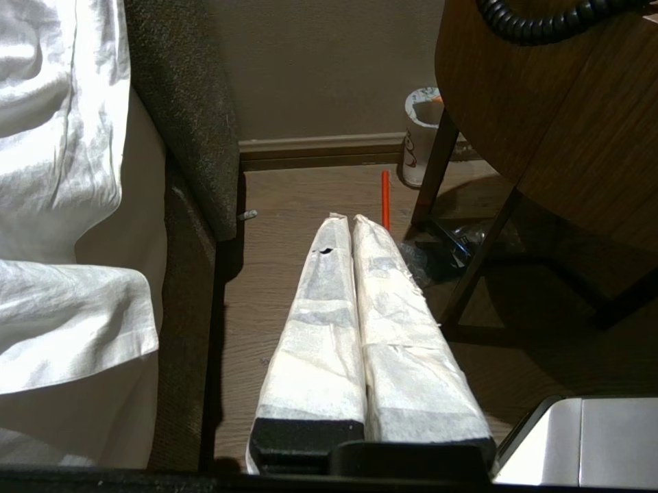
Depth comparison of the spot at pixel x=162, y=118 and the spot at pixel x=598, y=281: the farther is the spot at pixel x=598, y=281.
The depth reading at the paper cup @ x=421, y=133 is 0.793 meters.
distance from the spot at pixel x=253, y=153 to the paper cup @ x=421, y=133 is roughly 0.344 meters
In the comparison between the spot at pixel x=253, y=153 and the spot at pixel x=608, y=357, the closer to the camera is the spot at pixel x=608, y=357.
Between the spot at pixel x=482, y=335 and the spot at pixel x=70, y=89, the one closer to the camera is the spot at pixel x=70, y=89.
